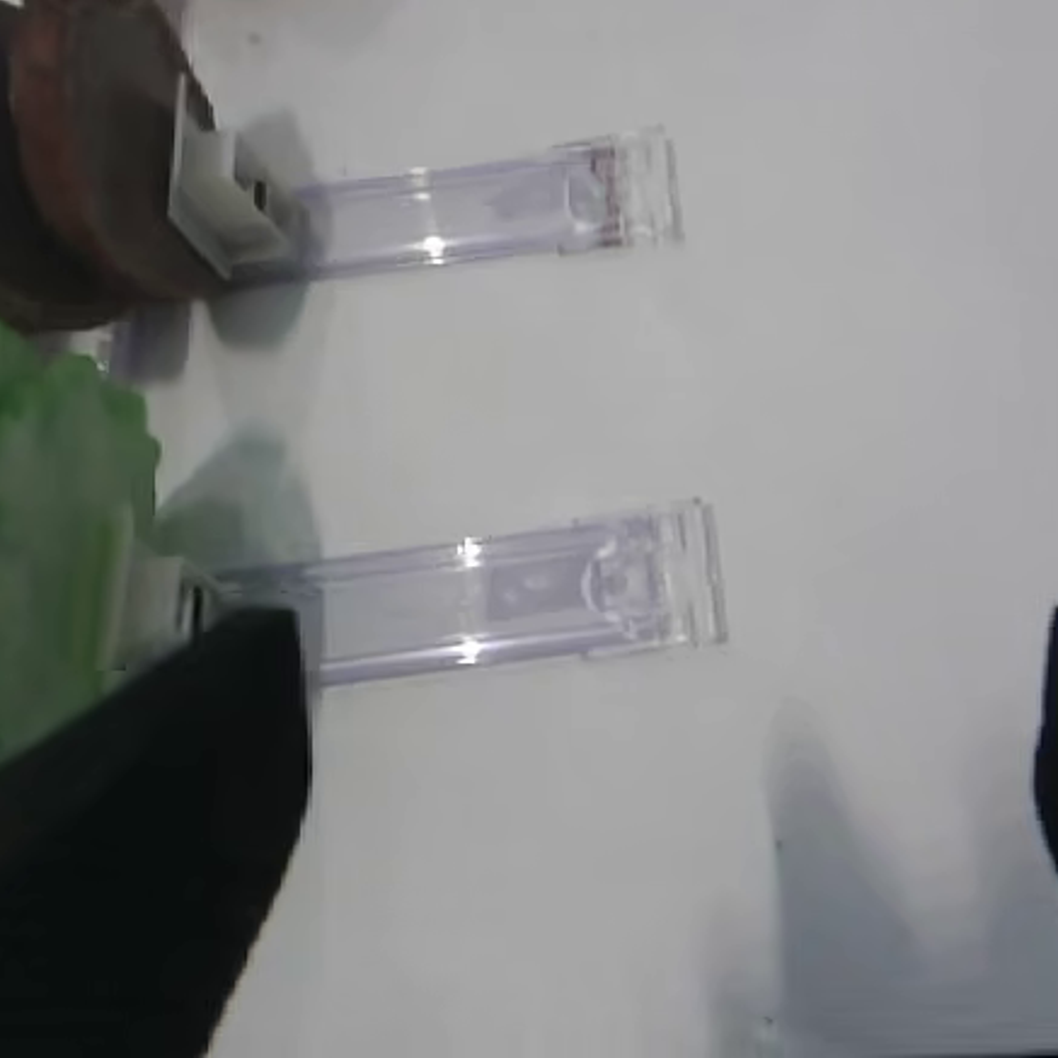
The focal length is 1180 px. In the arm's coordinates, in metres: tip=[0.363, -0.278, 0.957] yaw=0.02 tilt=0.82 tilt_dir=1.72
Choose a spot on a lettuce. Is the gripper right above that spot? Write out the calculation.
Lettuce: at (1, 553)
Spot straight below the gripper: (765, 854)
Offset right in the image ≈ -0.142 m
Offset up in the image ≈ 0.049 m
Image right, in the arm's axes = (cos(yaw), sin(yaw)) = (cos(0.02), sin(0.02)) = (1.000, 0.020)
Image up, in the arm's axes = (-sin(yaw), cos(yaw)) = (-0.020, 1.000)
Move = offset right × image right + offset up × image up = -0.142 × (1.000, 0.020) + 0.049 × (-0.020, 1.000) = (-0.143, 0.046) m
Target = tip + move = (0.363, -0.278) + (-0.143, 0.046) = (0.220, -0.232) m
Length of the move = √((-0.143)² + 0.046²) = 0.150 m
Lined up (within 0.02 m)? 0.150 ≥ 0.02, so no
